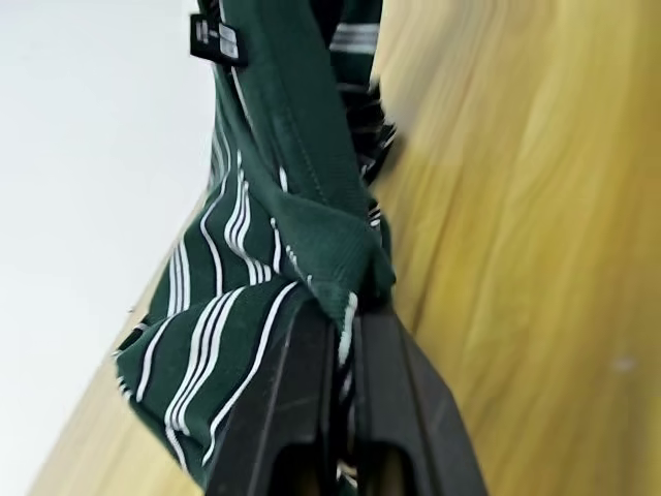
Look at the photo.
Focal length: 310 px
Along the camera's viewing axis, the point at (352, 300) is 0.07 m out.
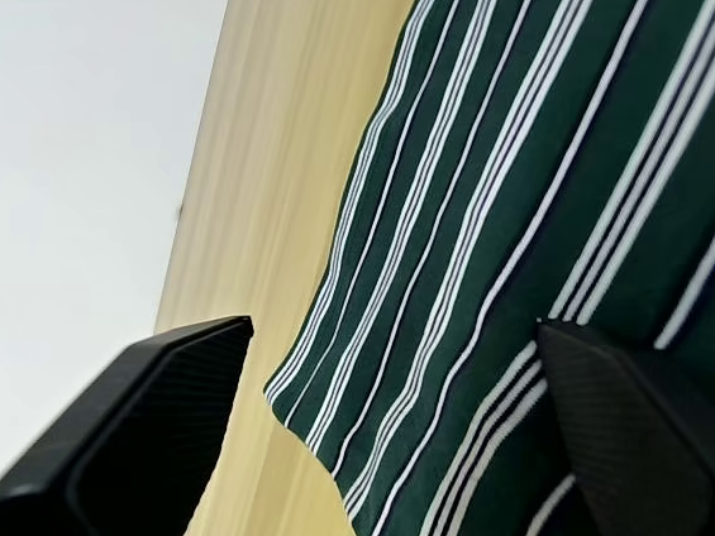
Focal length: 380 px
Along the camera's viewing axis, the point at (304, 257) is 0.22 m out.
